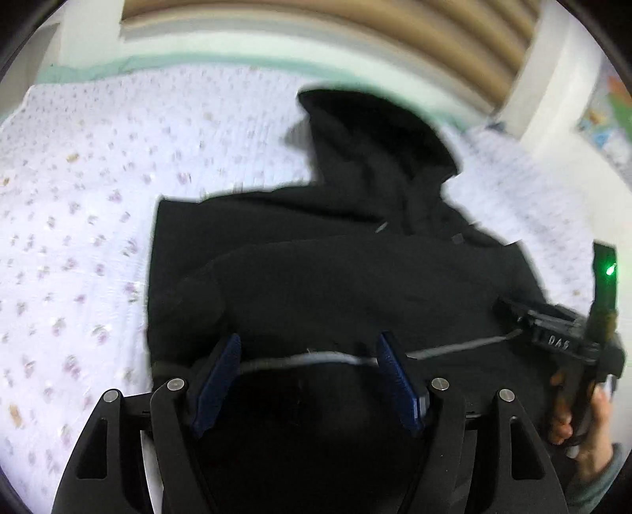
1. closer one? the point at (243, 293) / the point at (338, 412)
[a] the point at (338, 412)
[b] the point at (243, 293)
a
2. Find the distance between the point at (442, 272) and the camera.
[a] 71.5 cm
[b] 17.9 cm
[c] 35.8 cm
b
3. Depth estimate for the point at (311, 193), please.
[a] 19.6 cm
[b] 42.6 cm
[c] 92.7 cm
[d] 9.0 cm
a
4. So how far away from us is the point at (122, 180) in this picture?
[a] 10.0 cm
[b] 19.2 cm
b
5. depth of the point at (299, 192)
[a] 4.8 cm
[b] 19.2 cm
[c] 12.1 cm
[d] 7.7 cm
b
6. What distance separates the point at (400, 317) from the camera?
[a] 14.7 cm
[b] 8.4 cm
a
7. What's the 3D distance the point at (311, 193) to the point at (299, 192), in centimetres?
1.0 cm.
